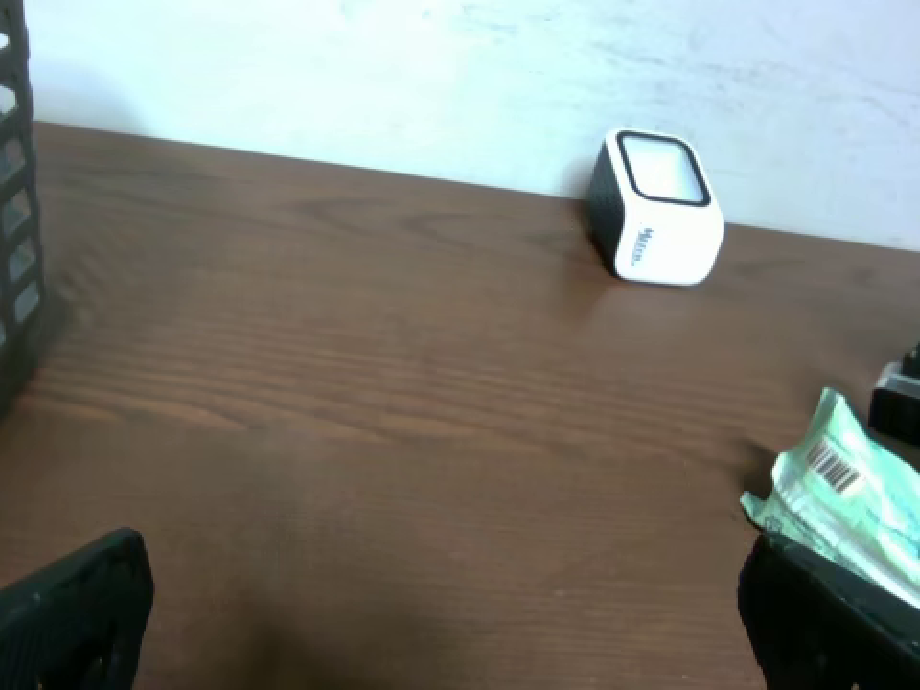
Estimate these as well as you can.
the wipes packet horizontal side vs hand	Right
